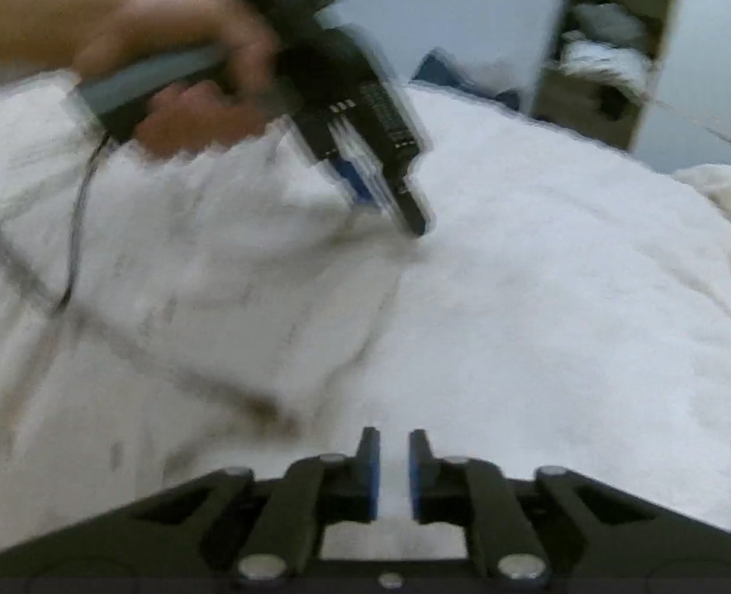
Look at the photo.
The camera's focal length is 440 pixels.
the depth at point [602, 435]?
20.6 cm

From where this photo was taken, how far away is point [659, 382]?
24.8 cm

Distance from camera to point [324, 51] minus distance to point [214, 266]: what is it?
-7.0 cm

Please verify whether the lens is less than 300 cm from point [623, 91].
Yes

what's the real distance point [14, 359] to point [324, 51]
24.5 cm

